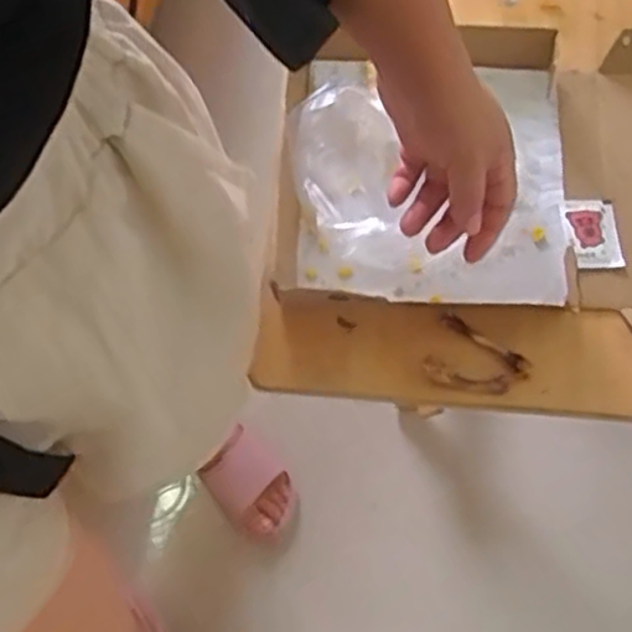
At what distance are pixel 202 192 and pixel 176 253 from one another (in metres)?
0.036

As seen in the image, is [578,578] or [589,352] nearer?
[589,352]

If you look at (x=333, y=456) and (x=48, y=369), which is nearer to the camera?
(x=48, y=369)

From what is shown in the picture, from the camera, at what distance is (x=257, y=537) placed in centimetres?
119.2

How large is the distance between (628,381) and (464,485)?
59.0cm

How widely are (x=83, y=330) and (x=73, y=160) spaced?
0.079 metres

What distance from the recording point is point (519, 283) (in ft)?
2.276

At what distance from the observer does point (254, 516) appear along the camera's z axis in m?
1.196

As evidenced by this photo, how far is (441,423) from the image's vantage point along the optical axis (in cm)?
123.4

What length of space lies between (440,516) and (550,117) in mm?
665

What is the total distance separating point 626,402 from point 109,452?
38.8 centimetres

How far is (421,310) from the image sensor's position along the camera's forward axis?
2.262 feet

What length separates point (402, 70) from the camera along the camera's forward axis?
470 millimetres

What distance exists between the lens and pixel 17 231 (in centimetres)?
38.1

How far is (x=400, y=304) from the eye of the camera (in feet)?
2.284

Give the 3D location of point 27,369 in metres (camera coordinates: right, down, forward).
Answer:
(-0.124, 0.023, 0.400)

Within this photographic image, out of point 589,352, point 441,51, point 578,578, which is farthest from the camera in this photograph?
point 578,578

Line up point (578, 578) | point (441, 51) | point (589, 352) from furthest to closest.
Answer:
point (578, 578)
point (589, 352)
point (441, 51)

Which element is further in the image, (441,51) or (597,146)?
(597,146)

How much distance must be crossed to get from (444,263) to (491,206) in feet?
0.616

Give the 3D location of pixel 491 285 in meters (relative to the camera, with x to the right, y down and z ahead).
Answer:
(0.147, -0.026, 0.697)

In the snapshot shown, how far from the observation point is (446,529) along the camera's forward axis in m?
1.213

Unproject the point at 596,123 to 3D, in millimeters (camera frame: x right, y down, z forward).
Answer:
(258, -177, 750)
